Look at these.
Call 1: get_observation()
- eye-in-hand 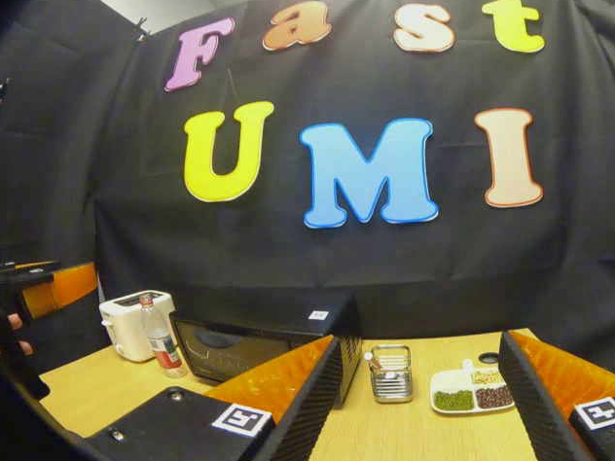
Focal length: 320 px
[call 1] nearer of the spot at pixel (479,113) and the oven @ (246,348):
The oven @ (246,348).
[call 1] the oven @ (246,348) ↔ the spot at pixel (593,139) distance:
93 cm.
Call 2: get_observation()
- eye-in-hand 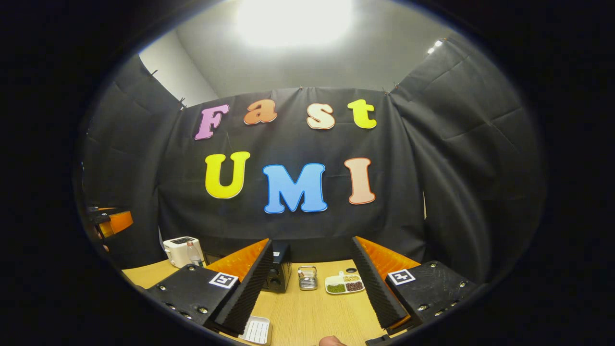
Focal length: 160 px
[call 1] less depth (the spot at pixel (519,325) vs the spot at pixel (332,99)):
The spot at pixel (519,325).
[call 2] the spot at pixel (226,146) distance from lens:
87 cm.
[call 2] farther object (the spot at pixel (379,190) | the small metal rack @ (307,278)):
The spot at pixel (379,190).
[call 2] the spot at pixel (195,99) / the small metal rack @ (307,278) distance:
241 cm.
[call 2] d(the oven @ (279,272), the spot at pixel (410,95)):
132 cm.
